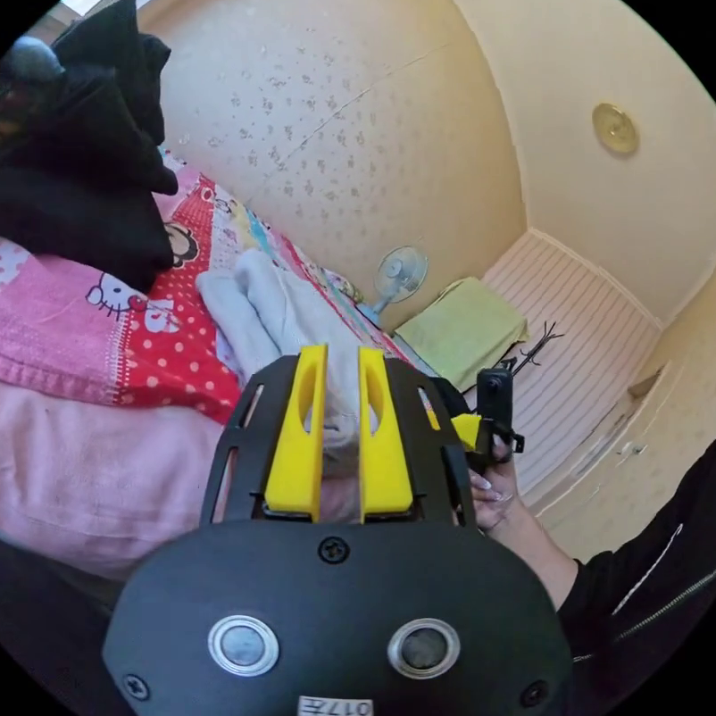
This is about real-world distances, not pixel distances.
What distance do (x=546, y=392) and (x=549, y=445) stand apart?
0.53m

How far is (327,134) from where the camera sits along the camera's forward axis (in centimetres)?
116.9

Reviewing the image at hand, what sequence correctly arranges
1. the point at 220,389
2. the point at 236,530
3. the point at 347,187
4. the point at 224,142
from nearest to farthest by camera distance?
1. the point at 236,530
2. the point at 220,389
3. the point at 224,142
4. the point at 347,187

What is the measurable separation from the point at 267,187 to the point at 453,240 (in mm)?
1815

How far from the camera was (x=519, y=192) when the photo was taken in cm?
217.8

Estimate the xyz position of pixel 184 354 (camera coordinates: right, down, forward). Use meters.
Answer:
(-0.148, -0.002, 0.185)

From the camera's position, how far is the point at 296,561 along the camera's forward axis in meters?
0.04

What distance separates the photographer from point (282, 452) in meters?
0.07

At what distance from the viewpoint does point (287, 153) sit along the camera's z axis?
45.79 inches

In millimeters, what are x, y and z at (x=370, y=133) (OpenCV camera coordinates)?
(101, -1468, 1260)

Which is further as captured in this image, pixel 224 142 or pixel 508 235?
pixel 508 235

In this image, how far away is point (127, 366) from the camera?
131 millimetres

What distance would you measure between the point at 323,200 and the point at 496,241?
2190mm

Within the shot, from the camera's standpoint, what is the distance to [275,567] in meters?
0.04

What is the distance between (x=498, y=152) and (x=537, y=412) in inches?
102.10

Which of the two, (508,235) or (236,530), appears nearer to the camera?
(236,530)

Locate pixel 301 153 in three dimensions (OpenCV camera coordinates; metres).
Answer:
(-0.327, -1.240, 1.199)

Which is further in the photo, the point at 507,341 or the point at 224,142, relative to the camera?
the point at 507,341

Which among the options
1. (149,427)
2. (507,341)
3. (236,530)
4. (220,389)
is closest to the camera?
(236,530)

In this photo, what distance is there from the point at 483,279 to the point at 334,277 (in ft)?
6.96

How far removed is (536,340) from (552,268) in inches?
37.87

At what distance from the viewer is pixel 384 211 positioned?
1734mm

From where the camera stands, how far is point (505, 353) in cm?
235.5
